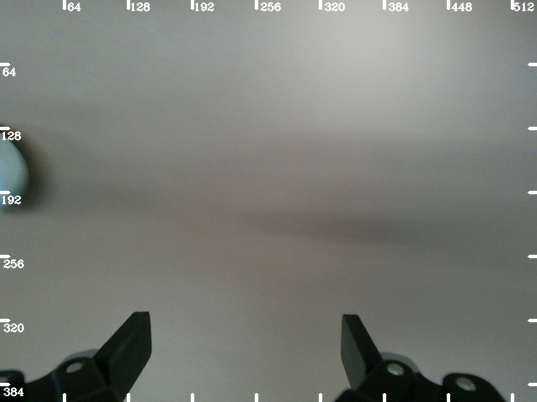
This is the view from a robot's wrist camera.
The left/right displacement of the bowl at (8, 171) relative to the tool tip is 29.8cm to the left.
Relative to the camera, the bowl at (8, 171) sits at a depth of 38.2cm.
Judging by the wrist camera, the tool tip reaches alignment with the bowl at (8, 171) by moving up.
